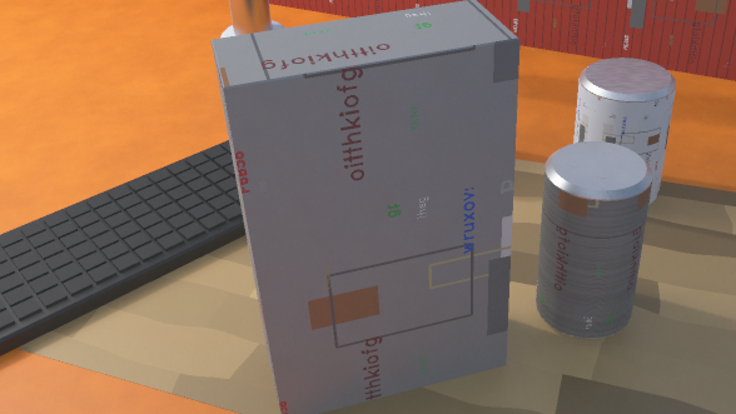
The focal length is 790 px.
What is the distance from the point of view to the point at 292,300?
0.448m

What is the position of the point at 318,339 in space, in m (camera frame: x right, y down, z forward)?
(-0.029, 0.077, 0.469)

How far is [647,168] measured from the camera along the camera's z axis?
48.9 centimetres

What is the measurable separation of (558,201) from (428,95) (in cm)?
13.7

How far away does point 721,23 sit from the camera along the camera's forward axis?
97.6cm

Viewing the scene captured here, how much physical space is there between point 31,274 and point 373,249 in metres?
0.309

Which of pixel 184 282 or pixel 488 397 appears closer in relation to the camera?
pixel 488 397

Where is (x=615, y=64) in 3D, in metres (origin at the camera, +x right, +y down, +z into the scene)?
(0.201, -0.116, 0.636)

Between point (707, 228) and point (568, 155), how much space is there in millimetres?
197

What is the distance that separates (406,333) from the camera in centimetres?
48.5

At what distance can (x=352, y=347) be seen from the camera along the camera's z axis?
1.574ft

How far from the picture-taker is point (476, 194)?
440mm

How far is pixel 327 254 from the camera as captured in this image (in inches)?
17.17

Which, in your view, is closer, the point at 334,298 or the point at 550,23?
the point at 334,298

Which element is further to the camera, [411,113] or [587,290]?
[587,290]

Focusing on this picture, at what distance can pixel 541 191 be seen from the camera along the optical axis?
0.687 meters

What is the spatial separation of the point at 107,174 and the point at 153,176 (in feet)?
0.227
